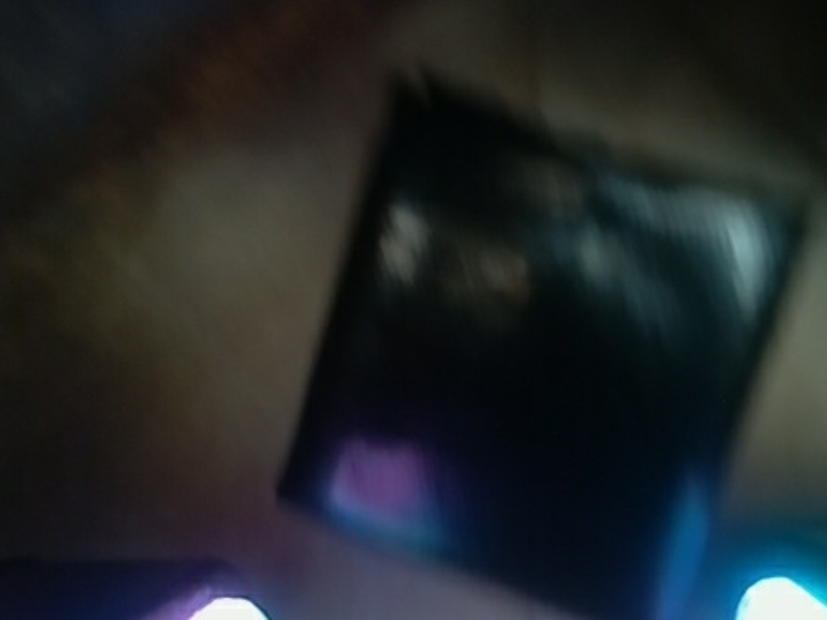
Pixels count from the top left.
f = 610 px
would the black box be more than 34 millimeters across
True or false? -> True
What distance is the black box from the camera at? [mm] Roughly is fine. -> 83 millimeters
